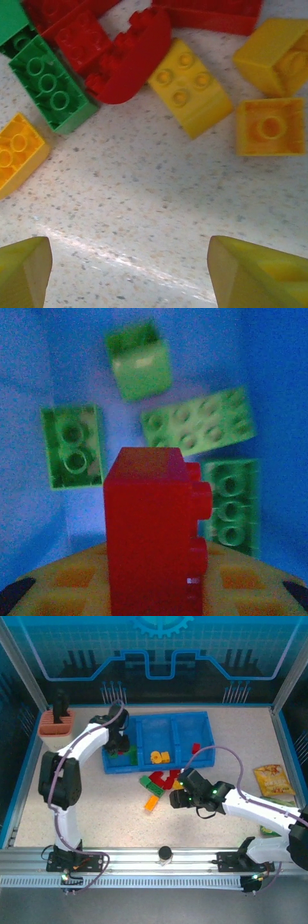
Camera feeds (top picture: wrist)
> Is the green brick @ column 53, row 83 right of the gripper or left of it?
left
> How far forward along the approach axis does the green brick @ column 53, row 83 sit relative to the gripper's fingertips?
about 11.5 cm
